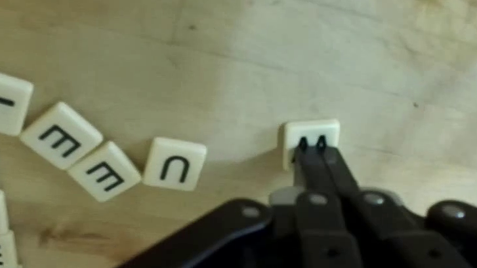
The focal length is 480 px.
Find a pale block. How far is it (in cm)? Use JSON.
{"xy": [62, 137], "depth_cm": 15.3}
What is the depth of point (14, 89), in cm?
14.4
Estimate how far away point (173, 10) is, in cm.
13.8
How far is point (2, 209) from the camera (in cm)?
16.6
